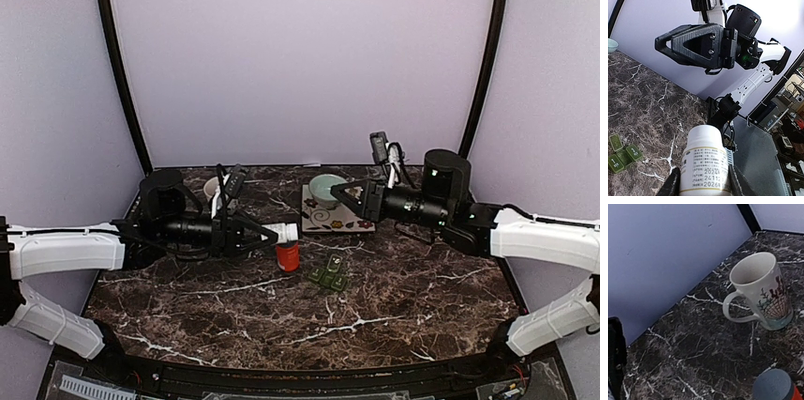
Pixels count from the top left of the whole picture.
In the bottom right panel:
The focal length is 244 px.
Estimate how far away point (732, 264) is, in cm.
77.1
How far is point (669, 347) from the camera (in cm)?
61.5
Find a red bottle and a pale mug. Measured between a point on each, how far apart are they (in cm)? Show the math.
Red bottle: at (780, 398), depth ≈ 25.0 cm
Pale mug: at (761, 290), depth ≈ 40.8 cm
Difference in the image plane ≈ 12.1 cm
Depth difference = 40.8 − 25.0 = 15.8 cm
Total distance = √(difference in the image plane² + depth difference²) = √(12.1² + 15.8²) = 19.9 cm
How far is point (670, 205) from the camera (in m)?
0.74
